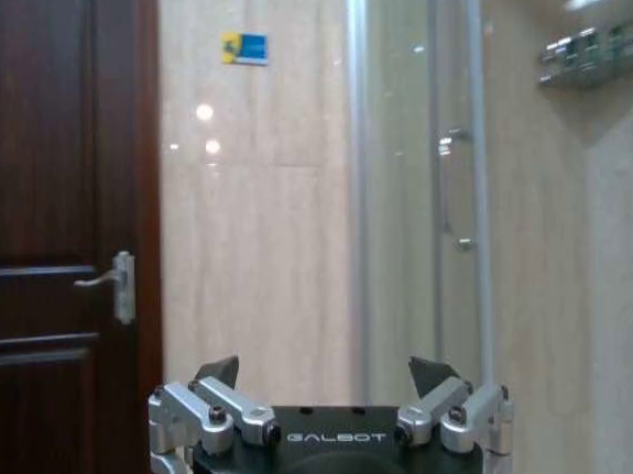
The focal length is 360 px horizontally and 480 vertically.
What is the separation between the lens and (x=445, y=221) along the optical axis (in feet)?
2.10

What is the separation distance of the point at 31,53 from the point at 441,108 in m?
1.05

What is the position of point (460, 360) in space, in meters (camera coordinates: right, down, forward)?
(0.251, 0.161, 0.628)

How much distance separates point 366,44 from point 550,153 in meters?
0.68

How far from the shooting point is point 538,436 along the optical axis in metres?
1.16

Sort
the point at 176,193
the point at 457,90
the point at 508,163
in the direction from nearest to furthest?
the point at 457,90
the point at 176,193
the point at 508,163

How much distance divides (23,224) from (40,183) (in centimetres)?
9.3

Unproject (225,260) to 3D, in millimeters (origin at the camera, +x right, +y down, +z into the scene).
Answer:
(-245, 46, 953)

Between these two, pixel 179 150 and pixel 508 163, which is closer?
pixel 179 150

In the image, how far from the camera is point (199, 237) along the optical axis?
94.1 centimetres

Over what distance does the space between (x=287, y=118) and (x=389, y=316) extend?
0.50 metres

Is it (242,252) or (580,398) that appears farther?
(580,398)

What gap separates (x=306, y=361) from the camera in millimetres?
992

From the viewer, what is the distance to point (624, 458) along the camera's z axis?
1.06 metres

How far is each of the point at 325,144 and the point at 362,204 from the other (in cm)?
16.7

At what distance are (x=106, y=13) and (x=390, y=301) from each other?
0.99m

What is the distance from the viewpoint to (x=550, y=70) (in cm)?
116.4

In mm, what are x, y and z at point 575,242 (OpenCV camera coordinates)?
(857, 14, 1210)

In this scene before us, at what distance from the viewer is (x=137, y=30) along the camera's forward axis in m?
0.91

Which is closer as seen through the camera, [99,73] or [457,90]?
[457,90]

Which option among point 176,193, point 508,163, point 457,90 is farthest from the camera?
point 508,163

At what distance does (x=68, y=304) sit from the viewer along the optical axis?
942mm

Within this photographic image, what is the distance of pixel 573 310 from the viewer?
120.3cm
